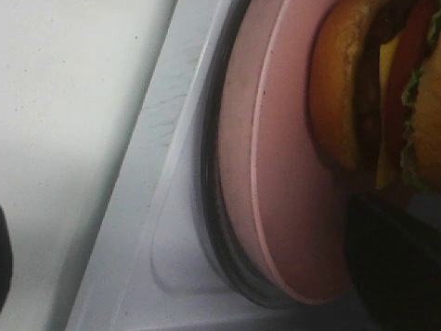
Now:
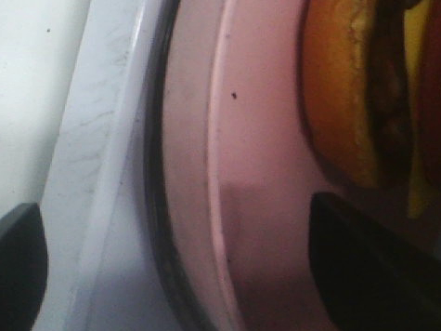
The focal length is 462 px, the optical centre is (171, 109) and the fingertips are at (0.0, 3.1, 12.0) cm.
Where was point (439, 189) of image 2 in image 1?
[396, 165]
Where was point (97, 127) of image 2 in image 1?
[173, 104]
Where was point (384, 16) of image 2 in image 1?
[368, 47]
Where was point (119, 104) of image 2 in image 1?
[190, 90]
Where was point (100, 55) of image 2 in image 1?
[177, 57]
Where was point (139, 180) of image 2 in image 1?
[196, 138]
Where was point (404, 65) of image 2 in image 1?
[378, 81]
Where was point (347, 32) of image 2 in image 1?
[343, 55]
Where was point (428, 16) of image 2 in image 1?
[396, 49]
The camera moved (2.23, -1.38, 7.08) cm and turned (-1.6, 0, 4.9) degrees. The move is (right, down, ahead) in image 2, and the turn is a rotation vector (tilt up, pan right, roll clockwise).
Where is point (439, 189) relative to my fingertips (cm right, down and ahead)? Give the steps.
In image 1: (396, 165)
Lens distortion: small
With the camera's turn undone = (396, 165) rotated by (1.6, 0, -4.9) degrees = (399, 133)
Shift in y = 133 - 189 = -56 px
Pixels from centre = 133 - 109 = 24 px
Depth = (focal length * move down - pixels from centre * move ahead) / shift = (462 * (-1.38) - 24 * 7.08) / (-56) = (-637.56 - 169.92) / (-56) = -807.48 / (-56) = 14.4 cm
Right of the camera ~ 8.2 cm
Down from the camera ~ 2.4 cm
Offset = (right, down, depth) - fingertips = (8.2, 2.4, 14.4) - (0.0, 3.1, 12.0) = (8.2, -0.7, 2.4) cm
Between the fingers? no
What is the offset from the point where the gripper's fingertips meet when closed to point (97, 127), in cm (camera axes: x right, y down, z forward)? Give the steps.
In image 1: (173, 104)
Lens distortion: small
With the camera's turn undone = (173, 104) rotated by (1.6, 0, -4.9) degrees = (172, 91)
Shift in x = 172 - 97 = 75 px
Pixels from centre = 172 - 171 = 1 px
Depth = (focal length * move right - pixels from centre * move ahead) / shift = (462 * 2.23 - 1 * 7.08) / 75 = (1030.26 - 7.08) / 75 = 1023.18 / 75 = 13.6 cm
Right of the camera = (x - centre x) * depth / focal length = (97 - 171) * 13.6 / 462 = -2.2 cm
Down from the camera = (y - centre y) * depth / focal length = (127 - 109) * 13.6 / 462 = 0.5 cm
Offset = (right, down, depth) - fingertips = (-2.2, 0.5, 13.6) - (0.0, 3.1, 12.0) = (-2.2, -2.6, 1.6) cm
Between the fingers? no
